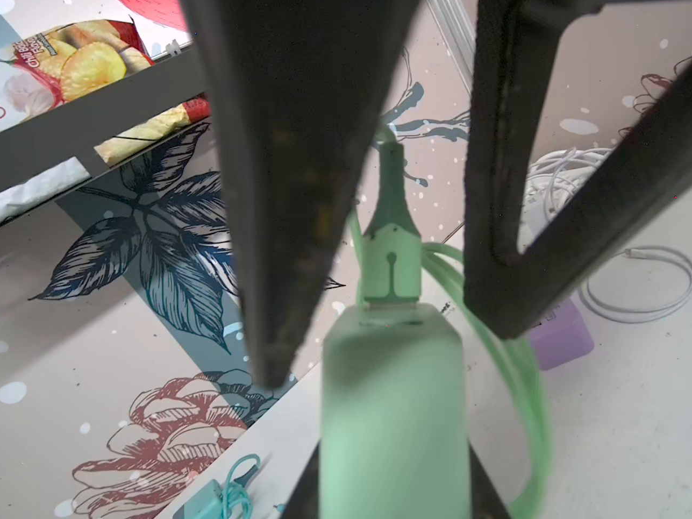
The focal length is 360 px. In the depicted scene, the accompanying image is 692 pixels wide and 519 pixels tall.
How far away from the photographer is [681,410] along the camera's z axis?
0.199 metres

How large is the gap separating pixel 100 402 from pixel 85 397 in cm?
1.7

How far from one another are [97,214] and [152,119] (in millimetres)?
195

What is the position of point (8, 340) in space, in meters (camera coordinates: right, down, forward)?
(-0.375, 0.083, 0.467)

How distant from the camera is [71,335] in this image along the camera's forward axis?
487 mm

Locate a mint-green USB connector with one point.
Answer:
(391, 260)

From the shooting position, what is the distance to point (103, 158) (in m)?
0.351

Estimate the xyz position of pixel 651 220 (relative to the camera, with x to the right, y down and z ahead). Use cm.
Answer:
(4.4, -0.5, 4.6)

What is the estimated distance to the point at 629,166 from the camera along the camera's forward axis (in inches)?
1.80

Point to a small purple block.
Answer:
(561, 338)

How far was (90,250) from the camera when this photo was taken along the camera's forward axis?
1.611 ft

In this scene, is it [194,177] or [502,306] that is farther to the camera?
[194,177]

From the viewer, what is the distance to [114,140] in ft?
1.150

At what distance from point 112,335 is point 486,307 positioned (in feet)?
1.773

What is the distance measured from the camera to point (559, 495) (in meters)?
0.209

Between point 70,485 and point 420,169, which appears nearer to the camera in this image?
point 70,485

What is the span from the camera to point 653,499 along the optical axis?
0.178 m

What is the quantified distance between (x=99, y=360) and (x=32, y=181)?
0.245 m

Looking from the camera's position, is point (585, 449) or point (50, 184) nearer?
point (585, 449)
